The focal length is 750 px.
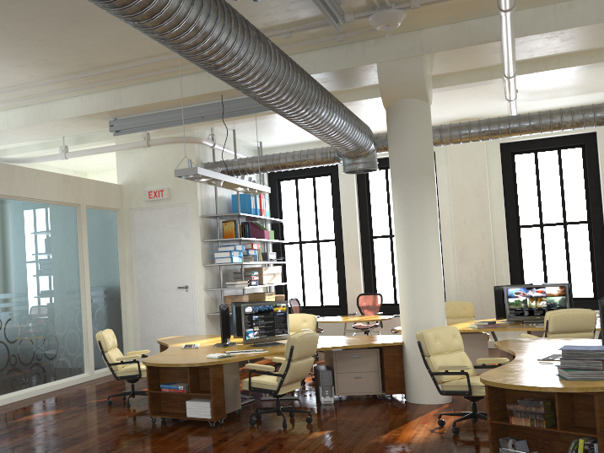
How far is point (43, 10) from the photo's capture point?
23.6 feet

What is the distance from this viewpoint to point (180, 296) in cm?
1364

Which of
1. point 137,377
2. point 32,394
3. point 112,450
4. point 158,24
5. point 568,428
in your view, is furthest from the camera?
point 32,394

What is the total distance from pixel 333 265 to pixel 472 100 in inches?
376

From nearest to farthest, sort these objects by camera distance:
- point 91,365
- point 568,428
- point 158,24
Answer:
point 158,24 → point 568,428 → point 91,365

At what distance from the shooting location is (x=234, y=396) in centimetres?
892

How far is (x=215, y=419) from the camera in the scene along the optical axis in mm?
8219

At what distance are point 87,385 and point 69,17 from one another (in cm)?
637

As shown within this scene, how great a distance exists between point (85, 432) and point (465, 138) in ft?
23.7

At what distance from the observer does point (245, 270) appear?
50.0 ft

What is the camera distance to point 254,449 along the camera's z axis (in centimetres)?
725

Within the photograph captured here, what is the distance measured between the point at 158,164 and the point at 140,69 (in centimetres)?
425

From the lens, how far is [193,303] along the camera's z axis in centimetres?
1356

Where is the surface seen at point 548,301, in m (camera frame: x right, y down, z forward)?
(3.40, 1.09, 11.96)

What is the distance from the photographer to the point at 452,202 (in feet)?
52.4

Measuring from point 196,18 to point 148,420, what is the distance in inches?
207

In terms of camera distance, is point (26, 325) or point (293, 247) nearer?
point (26, 325)

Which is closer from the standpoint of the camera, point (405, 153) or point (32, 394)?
point (405, 153)

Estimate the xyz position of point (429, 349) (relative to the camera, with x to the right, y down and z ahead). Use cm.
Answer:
(125, 126, 818)

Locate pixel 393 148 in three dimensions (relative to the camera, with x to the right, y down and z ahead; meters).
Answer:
(1.08, -0.97, 9.91)

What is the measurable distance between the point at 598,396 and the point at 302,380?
339cm

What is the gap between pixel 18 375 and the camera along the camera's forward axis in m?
10.4

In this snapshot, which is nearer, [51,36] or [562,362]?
[562,362]
